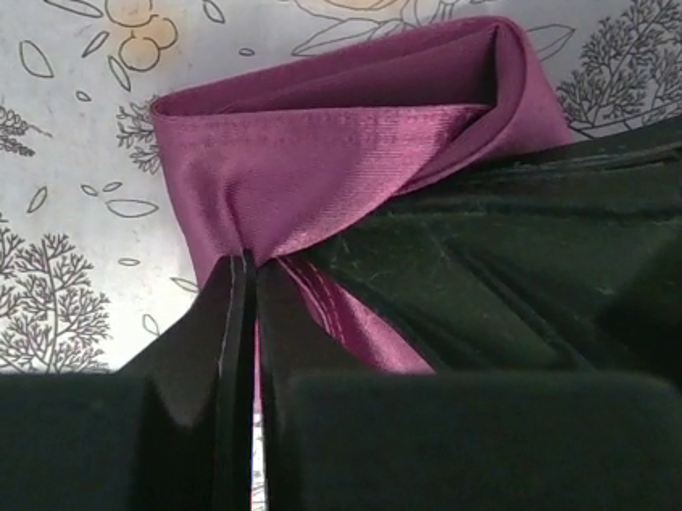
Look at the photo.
Relative to the camera, the cloth near (300, 141) sits at a depth of 138 mm.
From the image, the width of the cloth near (300, 141) is estimated at 33 mm.
The longest side of the cloth near (300, 141) is approximately 80 mm.
